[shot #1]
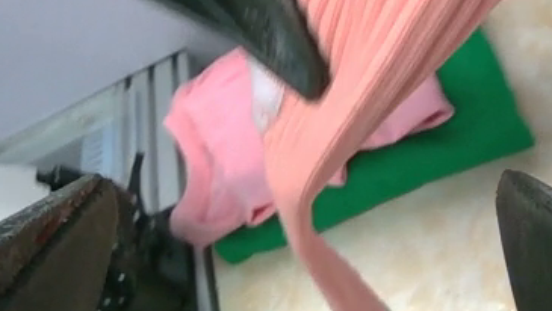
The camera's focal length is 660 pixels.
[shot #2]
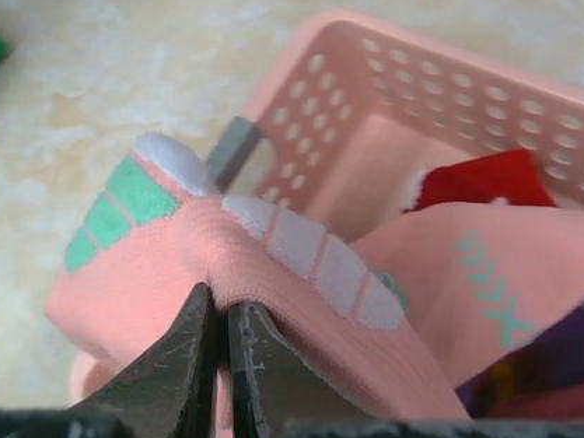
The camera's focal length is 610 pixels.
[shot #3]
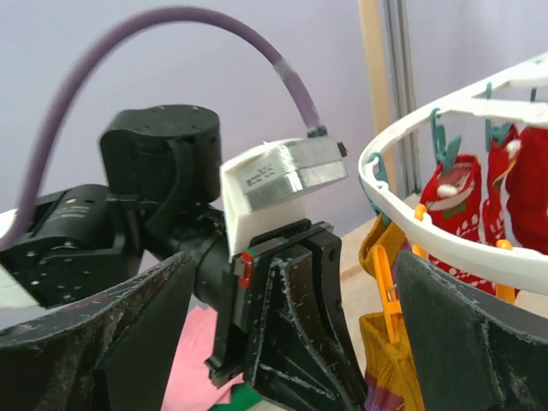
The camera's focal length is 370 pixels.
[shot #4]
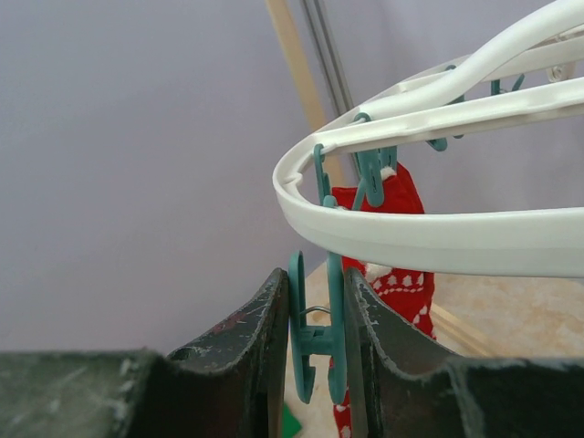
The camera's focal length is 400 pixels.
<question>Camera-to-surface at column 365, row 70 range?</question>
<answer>The camera is 74.1 cm from the surface at column 365, row 70.</answer>
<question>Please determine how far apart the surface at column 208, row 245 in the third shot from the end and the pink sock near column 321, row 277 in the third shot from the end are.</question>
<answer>Around 3.0 cm.</answer>
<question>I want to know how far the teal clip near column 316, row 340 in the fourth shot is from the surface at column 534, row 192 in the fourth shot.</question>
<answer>Around 59.0 cm, point to point.</answer>
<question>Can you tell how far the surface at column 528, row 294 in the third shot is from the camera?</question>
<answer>About 58.4 cm from the camera.</answer>
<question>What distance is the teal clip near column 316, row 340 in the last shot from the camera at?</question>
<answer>14.2 cm, roughly.</answer>
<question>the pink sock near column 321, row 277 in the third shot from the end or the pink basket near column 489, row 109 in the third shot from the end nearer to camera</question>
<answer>The pink sock, I think.</answer>
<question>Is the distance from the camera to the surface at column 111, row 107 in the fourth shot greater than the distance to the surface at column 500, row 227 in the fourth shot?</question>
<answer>yes</answer>
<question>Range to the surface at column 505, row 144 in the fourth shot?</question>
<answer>Maybe 58.8 cm.</answer>
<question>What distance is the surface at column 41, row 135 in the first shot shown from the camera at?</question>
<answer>Looks like 73.9 cm.</answer>
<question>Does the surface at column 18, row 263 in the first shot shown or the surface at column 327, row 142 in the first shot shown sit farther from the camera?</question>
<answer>My answer is the surface at column 327, row 142 in the first shot shown.</answer>
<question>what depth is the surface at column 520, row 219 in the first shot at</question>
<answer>It's roughly 12.9 cm from the lens.</answer>
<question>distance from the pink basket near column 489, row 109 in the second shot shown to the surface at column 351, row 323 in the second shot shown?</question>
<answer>Just about 15.2 cm.</answer>
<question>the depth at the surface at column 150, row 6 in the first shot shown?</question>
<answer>About 67.6 cm from the camera.</answer>
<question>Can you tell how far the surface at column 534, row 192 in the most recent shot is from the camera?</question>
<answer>The camera is 59.0 cm from the surface at column 534, row 192 in the most recent shot.</answer>
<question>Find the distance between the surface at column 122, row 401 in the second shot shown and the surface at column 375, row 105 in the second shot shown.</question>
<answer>It's about 26.9 cm.</answer>
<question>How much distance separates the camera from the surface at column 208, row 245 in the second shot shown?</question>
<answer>It's roughly 14.7 cm from the lens.</answer>
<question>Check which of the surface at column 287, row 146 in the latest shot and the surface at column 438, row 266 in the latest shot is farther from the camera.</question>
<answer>The surface at column 287, row 146 in the latest shot, by depth.</answer>
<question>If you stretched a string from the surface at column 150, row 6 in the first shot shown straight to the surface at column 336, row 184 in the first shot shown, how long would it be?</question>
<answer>I get 32.0 cm.</answer>
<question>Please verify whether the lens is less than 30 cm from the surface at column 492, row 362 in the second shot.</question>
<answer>yes</answer>
